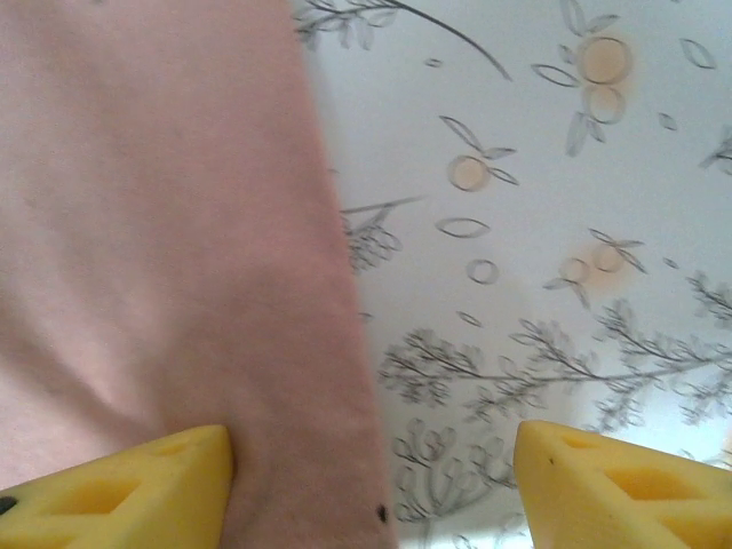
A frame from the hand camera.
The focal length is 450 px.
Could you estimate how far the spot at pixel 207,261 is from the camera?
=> 0.094 m
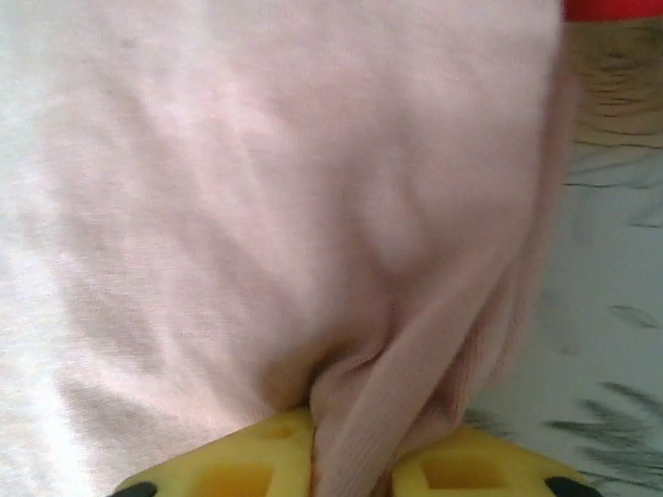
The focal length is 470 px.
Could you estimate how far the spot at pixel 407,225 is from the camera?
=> 0.101 m
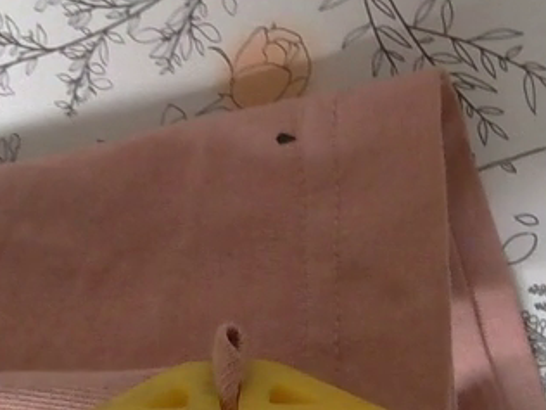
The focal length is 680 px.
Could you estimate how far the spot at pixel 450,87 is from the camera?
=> 0.129 m
